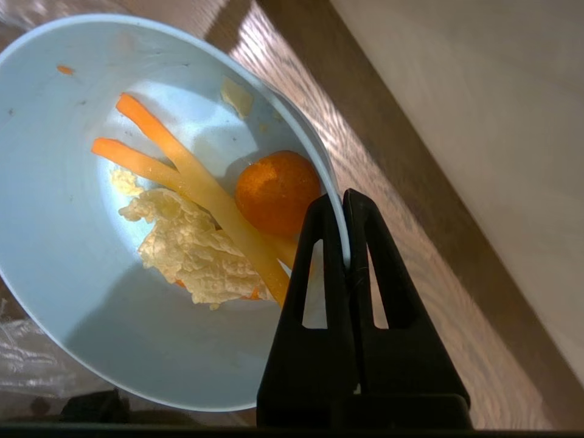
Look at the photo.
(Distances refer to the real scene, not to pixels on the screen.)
direct distance the point at (369, 42)–the point at (337, 42)	6 in
the point at (337, 42) z-depth	21 in
the point at (501, 348) ↔ the point at (428, 292) distance	8 in
depth to the point at (572, 331)	18 in
